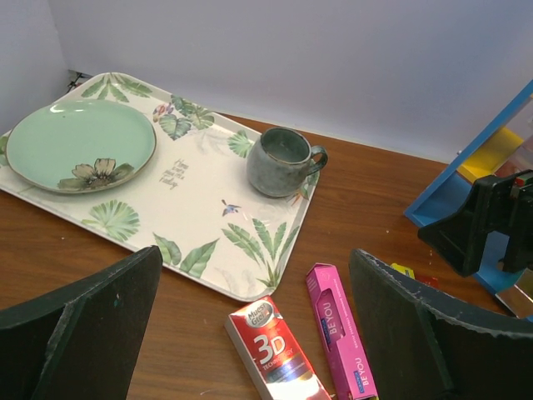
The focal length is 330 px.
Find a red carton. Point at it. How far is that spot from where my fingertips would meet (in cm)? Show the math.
Where the fingertips would meet: at (253, 256), depth ≈ 14.8 cm
Red carton: at (275, 354), depth ≈ 35.4 cm
Ahead = object depth − fingertip depth = 35.4 − 14.8 = 20.6 cm
Right of the fingertips ≈ 1.2 cm
Down from the fingertips ≈ 14.2 cm
Total distance = √(ahead² + right² + down²) = √(20.6² + 1.2² + 14.2²) = 25.0 cm
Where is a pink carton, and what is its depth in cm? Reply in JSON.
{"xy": [340, 342], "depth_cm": 38.2}
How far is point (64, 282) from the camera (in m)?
0.381
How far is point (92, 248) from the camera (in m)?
0.412
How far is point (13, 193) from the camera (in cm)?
41.5
